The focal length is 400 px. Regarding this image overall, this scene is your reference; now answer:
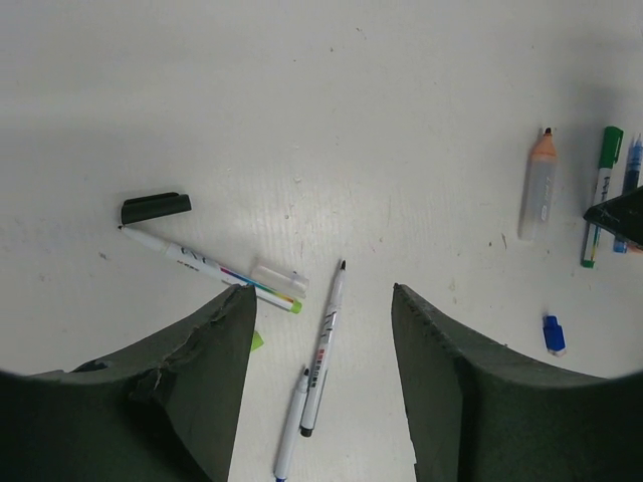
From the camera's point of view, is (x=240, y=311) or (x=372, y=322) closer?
(x=240, y=311)

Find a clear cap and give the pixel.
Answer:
(279, 276)

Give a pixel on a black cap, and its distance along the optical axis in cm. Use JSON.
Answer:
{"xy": [156, 208], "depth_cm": 24.3}

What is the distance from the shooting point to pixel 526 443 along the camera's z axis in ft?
0.18

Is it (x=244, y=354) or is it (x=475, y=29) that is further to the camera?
(x=475, y=29)

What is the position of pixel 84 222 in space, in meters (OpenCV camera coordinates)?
(-0.144, -0.014, 0.238)

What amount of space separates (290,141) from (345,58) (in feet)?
0.24

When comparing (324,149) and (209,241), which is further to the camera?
(324,149)

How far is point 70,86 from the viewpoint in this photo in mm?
230

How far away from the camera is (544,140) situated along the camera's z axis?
1.150 ft

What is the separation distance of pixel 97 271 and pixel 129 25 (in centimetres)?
15.2

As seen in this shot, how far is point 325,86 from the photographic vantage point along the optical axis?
11.15 inches

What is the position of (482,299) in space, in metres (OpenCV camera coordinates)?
(0.144, 0.049, 0.352)

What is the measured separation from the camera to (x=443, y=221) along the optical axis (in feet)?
1.08

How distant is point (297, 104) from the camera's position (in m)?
0.28

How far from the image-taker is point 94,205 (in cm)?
23.9

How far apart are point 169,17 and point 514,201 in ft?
1.02

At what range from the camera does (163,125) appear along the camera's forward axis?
24.9 centimetres

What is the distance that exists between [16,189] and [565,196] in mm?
438
